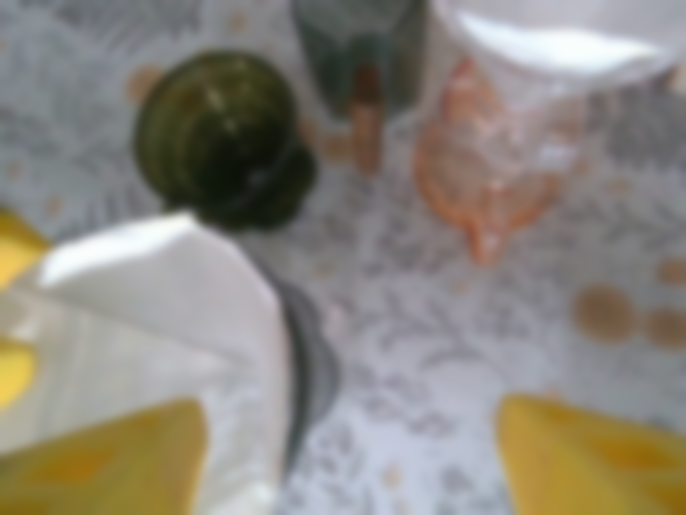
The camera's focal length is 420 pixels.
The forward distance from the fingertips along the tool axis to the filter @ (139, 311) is 0.06 metres.
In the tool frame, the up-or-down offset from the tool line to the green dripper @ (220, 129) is 0.03 metres up.
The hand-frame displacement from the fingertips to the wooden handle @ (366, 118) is 0.01 metres right, 0.04 metres up and 0.18 metres forward.
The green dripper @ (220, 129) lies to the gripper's left.
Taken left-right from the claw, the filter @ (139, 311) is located 0.07 metres left.
